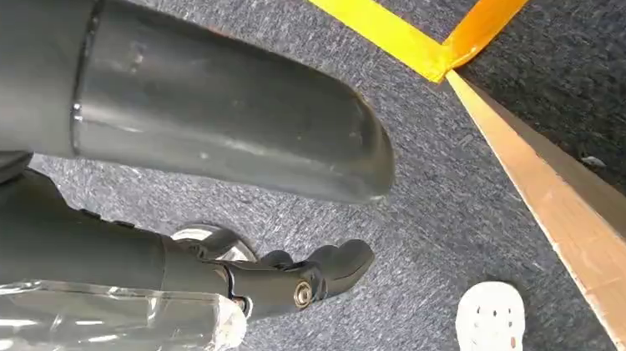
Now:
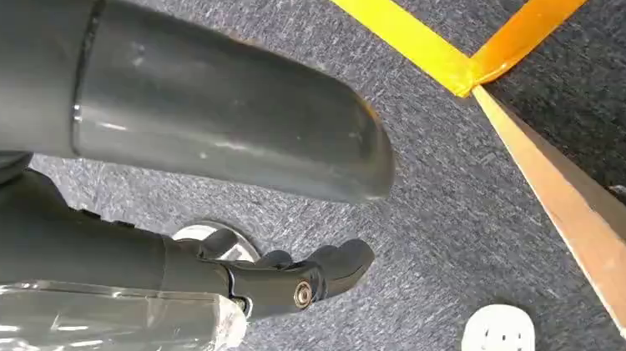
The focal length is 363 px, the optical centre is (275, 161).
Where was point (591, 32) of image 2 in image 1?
[552, 12]
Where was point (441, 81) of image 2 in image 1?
[415, 68]
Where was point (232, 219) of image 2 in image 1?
[223, 220]
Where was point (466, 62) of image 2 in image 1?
[437, 48]
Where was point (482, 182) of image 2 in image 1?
[463, 163]
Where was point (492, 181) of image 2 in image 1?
[471, 162]
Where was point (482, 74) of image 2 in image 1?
[453, 59]
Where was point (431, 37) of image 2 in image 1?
[403, 26]
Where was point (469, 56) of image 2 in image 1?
[440, 42]
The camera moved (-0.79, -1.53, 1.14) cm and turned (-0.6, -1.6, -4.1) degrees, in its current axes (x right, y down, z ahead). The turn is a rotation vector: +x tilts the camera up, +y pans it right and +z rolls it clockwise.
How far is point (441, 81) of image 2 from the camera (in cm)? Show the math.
In image 1: (415, 68)
Lens distortion: small
Corrected for the turn = (415, 68) rotated by (0.6, 1.6, 4.1) degrees = (434, 74)
Shift in x = 434 - 441 = -7 px, too small to triangulate
Depth by eye: about 65.8 cm
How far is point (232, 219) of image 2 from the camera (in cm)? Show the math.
In image 1: (223, 220)
Lens distortion: small
Corrected for the turn = (223, 220) rotated by (0.6, 1.6, 4.1) degrees = (229, 212)
Shift in y = 212 - 219 = -7 px, too small to triangulate
Depth by eye: about 94.7 cm
